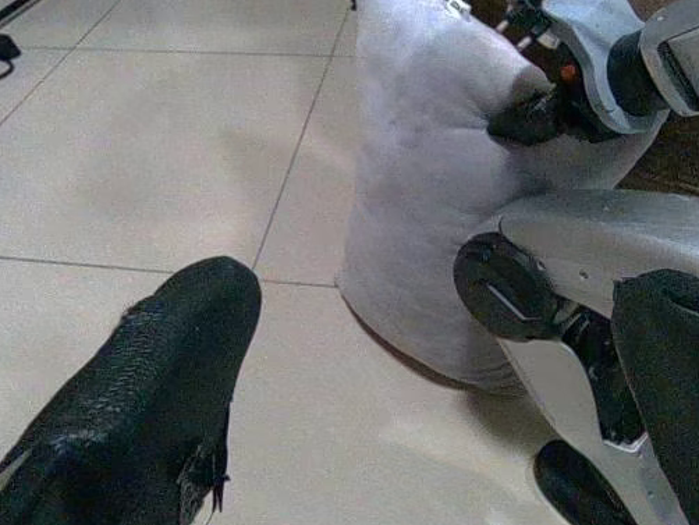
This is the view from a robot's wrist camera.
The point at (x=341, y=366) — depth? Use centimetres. 67.0
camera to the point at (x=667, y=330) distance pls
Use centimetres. 8.3
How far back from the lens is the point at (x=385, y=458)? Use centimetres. 59.9
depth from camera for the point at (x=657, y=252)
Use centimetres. 28.7
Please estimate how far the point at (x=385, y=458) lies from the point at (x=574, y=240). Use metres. 0.358
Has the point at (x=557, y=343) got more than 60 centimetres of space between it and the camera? No
